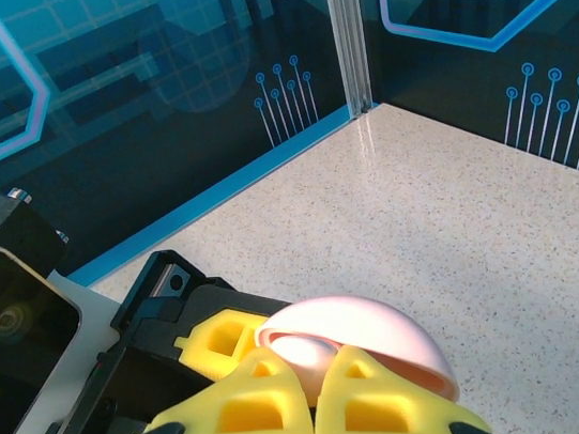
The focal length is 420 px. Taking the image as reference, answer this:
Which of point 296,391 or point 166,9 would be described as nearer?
point 296,391

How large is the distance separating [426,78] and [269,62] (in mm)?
272

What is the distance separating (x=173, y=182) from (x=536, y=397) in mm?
601

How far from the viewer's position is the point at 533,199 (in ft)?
1.769

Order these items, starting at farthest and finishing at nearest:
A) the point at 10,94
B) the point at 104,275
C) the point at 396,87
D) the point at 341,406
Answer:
the point at 396,87 > the point at 104,275 > the point at 10,94 > the point at 341,406

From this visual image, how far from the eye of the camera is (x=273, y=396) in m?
0.072

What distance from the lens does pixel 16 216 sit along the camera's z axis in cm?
11.2

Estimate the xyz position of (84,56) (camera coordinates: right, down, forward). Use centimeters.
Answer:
(-27.7, -21.7, 57.6)

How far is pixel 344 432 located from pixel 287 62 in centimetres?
75.7

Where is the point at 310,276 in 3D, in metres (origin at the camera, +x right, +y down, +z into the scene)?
(0.028, 0.077, 0.542)

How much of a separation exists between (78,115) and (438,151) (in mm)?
542

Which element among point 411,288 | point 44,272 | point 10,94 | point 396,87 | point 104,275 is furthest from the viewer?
point 396,87

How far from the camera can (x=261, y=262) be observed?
22.95 inches

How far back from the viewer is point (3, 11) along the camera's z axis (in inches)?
20.13

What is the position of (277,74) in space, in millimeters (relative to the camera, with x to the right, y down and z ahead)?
(-20, -255, 753)

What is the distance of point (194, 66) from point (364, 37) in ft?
1.067

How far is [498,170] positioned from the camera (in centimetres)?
59.8

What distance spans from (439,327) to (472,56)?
1.343ft

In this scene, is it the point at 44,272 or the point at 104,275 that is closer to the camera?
the point at 44,272

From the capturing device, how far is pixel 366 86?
2.743 ft

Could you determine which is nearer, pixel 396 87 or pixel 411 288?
pixel 411 288

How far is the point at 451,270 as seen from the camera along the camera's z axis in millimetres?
491

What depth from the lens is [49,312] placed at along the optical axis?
0.362ft
